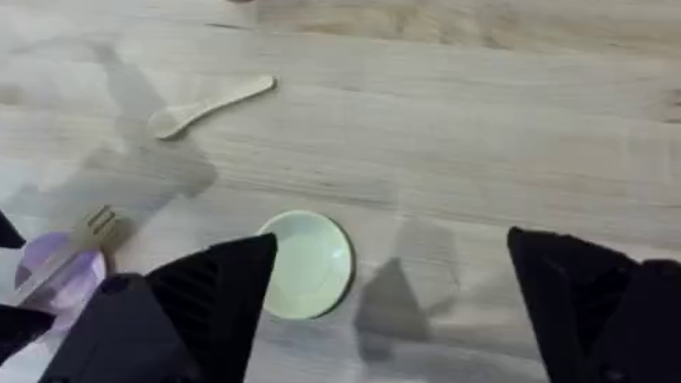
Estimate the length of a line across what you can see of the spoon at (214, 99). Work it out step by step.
True span ≈ 10.5 cm
Opposite edges: (151, 131), (265, 75)
Span in pixels = √((265 - 151)² + (131 - 75)²) = 127 px
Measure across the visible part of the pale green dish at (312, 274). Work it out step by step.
True span ≈ 7.7 cm
Opposite edges: (303, 211), (311, 317)
Span in pixels = √((311 - 303)² + (317 - 211)²) = 106 px
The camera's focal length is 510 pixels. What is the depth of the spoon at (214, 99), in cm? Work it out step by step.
Distance = focal length × true span / span in pixels = 510 × 10.5 / 127 = 42.2 cm
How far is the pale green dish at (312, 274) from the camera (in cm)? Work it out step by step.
Distance = focal length × true span / span in pixels = 510 × 7.7 / 106 = 37.0 cm
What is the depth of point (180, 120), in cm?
41.2
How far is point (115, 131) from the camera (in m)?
0.424
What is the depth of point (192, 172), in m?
0.408
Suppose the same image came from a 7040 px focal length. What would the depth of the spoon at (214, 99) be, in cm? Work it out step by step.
Distance = focal length × true span / span in pixels = 7040 × 10.5 / 127 = 582.0 cm
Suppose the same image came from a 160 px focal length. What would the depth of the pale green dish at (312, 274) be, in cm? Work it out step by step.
Distance = focal length × true span / span in pixels = 160 × 7.7 / 106 = 11.6 cm
